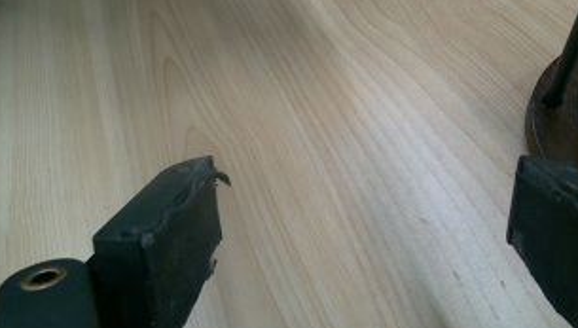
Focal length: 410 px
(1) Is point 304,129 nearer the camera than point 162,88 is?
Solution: yes
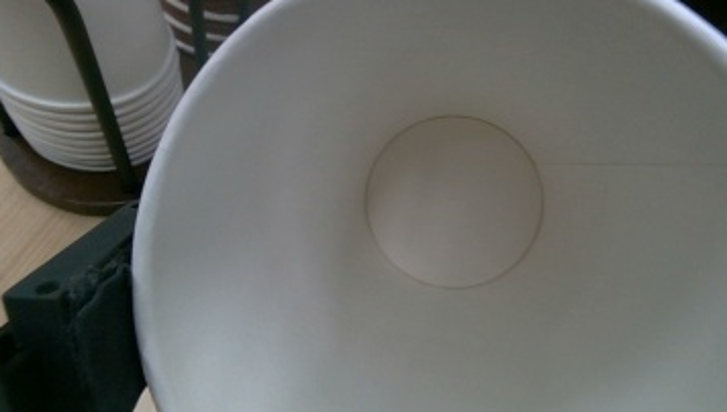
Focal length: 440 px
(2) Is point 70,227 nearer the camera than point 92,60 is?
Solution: no
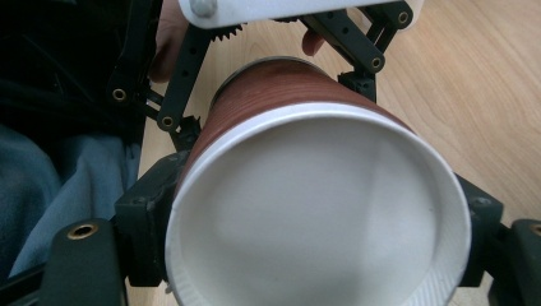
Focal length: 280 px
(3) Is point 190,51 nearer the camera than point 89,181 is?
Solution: yes
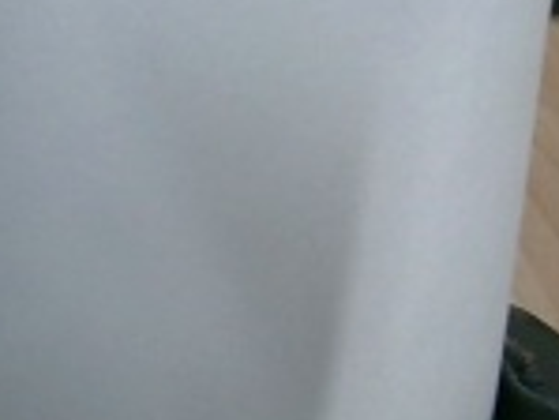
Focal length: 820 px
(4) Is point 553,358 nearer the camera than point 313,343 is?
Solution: no
